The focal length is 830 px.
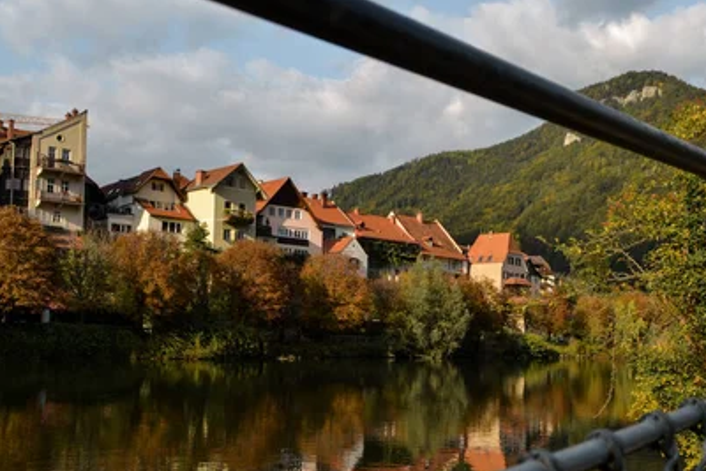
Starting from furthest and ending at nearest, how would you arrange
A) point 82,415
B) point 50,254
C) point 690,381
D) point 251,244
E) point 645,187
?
point 251,244 > point 50,254 > point 82,415 > point 645,187 > point 690,381

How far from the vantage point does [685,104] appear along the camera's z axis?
1580 centimetres

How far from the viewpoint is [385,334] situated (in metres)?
51.1

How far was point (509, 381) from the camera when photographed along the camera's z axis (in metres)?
38.9

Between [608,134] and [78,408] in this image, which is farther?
[78,408]

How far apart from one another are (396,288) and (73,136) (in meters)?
22.2

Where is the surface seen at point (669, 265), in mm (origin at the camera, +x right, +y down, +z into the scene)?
(5120, 484, 13154)

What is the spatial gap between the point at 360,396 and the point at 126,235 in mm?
20171

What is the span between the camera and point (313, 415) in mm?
25686

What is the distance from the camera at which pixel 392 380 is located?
37814 millimetres

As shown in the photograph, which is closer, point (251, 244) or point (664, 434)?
point (664, 434)

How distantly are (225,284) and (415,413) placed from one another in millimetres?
21539

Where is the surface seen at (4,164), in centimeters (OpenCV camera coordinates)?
(-2089, -419, 5078)

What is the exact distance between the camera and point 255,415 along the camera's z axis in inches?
987

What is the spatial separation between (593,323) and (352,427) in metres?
37.1

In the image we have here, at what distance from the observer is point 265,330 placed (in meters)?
47.1

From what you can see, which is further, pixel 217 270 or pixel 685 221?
pixel 217 270

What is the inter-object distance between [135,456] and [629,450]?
19.1 meters

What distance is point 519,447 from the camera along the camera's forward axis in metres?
21.1

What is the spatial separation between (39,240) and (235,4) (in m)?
42.7

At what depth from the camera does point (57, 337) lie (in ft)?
127

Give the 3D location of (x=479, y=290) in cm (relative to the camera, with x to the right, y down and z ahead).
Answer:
(874, 379, 5679)

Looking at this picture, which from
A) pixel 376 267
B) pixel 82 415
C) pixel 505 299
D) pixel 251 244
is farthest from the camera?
pixel 376 267
